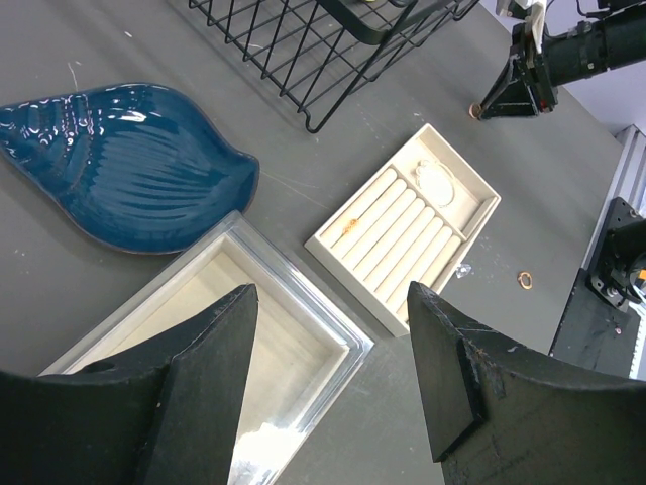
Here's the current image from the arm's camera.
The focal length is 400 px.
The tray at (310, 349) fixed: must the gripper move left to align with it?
yes

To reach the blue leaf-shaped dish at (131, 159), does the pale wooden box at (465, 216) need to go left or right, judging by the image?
left

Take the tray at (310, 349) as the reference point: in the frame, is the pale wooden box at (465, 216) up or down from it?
up

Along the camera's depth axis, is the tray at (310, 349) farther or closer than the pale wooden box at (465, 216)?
closer

